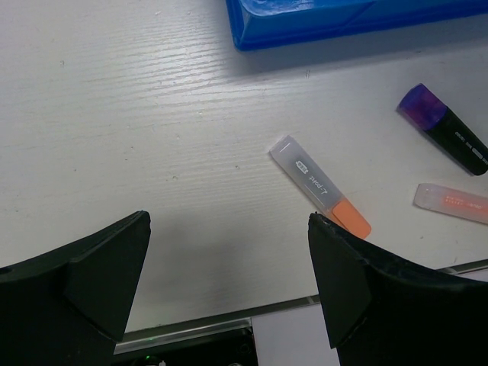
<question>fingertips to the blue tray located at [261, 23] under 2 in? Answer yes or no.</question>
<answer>No</answer>
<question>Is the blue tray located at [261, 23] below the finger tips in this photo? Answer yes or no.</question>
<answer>No</answer>
